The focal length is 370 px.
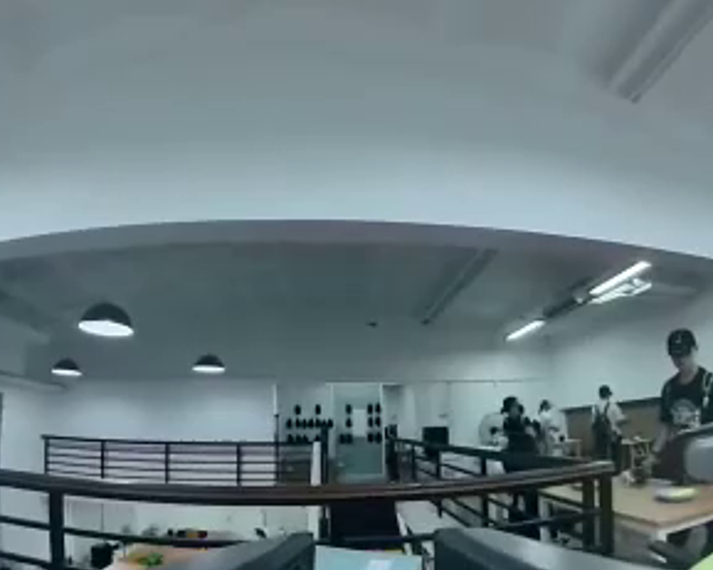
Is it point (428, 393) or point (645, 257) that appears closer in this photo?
point (645, 257)

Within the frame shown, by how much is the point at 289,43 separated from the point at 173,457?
273.49 inches

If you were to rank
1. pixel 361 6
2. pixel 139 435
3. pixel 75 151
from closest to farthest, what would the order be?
pixel 75 151
pixel 361 6
pixel 139 435

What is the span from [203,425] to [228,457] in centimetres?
77.1

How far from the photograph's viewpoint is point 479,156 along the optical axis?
6.181ft

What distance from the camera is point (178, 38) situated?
6.746 feet

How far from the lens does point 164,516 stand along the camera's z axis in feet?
19.423

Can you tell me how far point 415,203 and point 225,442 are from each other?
246.29 inches

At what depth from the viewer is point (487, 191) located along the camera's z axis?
1.806 m

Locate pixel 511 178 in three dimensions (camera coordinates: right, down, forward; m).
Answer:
(0.795, -0.568, 1.855)

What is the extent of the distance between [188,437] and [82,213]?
19.575 ft

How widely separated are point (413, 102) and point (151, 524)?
8.191 m

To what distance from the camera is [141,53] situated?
6.609ft

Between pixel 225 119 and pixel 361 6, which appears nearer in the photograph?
pixel 225 119

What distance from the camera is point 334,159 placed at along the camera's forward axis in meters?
1.791

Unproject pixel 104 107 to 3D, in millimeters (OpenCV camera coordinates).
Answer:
(-1412, -1055, 1860)

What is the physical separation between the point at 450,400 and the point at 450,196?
5198mm

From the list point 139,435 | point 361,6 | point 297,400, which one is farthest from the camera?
point 297,400

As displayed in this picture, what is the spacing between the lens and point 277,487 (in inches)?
52.17

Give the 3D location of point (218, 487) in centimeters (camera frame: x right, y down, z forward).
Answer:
(-56.3, 79.2, 129.8)

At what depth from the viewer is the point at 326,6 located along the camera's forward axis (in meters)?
2.142

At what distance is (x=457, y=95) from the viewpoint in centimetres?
202.5

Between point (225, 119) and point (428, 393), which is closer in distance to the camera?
point (225, 119)
